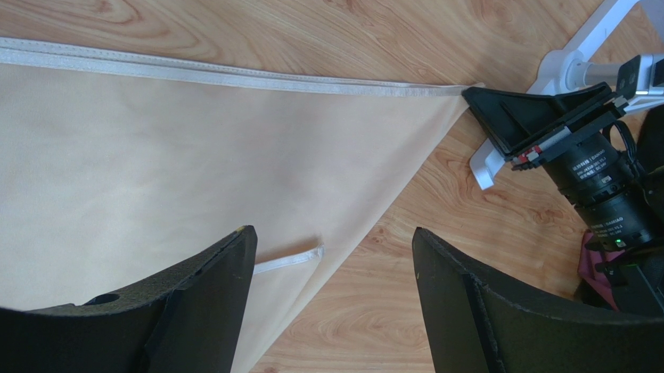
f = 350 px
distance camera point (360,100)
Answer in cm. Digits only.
31.3
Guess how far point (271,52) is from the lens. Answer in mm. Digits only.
266
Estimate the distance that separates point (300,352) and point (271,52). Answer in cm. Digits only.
28.3
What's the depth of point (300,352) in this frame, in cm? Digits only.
34.7
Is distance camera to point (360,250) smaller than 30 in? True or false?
True
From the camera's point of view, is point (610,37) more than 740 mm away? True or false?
False
